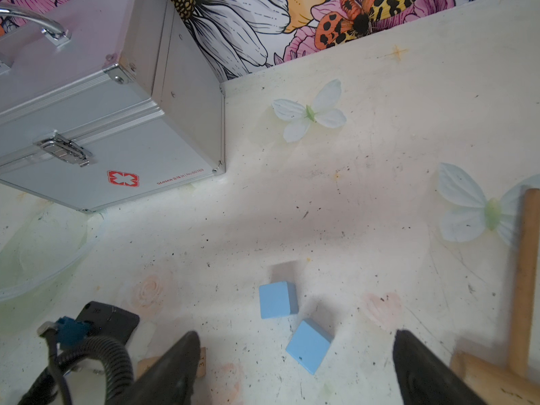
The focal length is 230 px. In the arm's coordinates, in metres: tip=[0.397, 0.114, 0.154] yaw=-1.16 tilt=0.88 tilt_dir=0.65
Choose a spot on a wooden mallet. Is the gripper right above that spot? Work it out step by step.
Wooden mallet: pixel (503, 387)
Spot straight below the gripper: (334, 325)
Offset right in the image ≈ 0.119 m
Offset up in the image ≈ -0.034 m
Image right, in the arm's axes = (cos(yaw), sin(yaw)) = (cos(-1.16), sin(-1.16)) = (0.399, -0.917)
Image up, in the arm's axes = (-sin(yaw), cos(yaw)) = (0.917, 0.399)
Move = offset right × image right + offset up × image up = 0.119 × (0.399, -0.917) + (-0.034) × (0.917, 0.399) = (0.016, -0.123) m
Goal = tip + move = (0.397, 0.114) + (0.016, -0.123) = (0.413, -0.009) m
Distance to move = √(0.016² + (-0.123)²) = 0.124 m
Lined up (within 0.02 m)? 0.124 ≥ 0.02, so no
